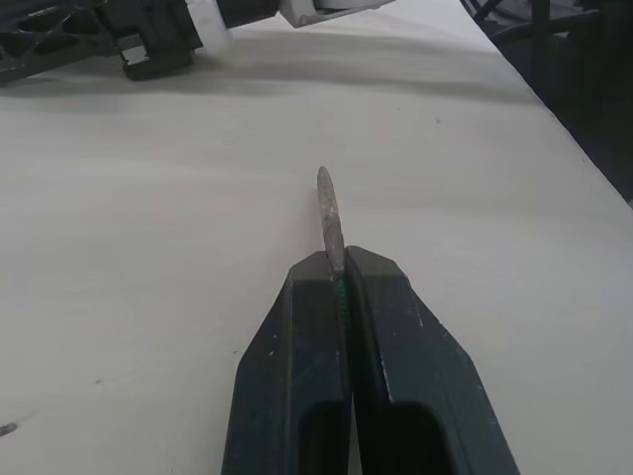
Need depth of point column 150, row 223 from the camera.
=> 122 mm
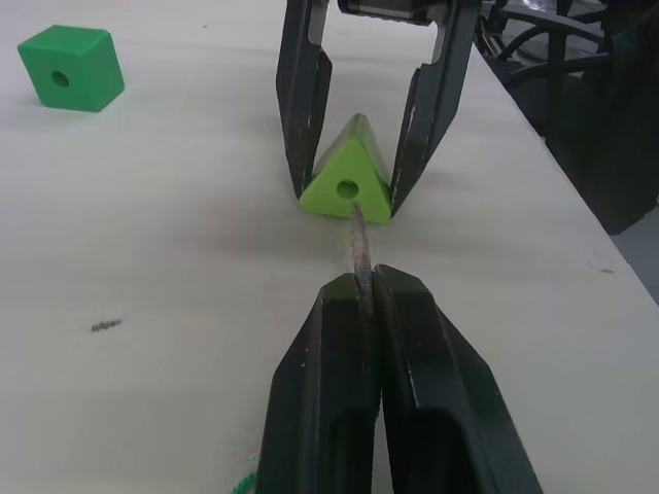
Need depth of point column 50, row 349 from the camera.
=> 102 mm
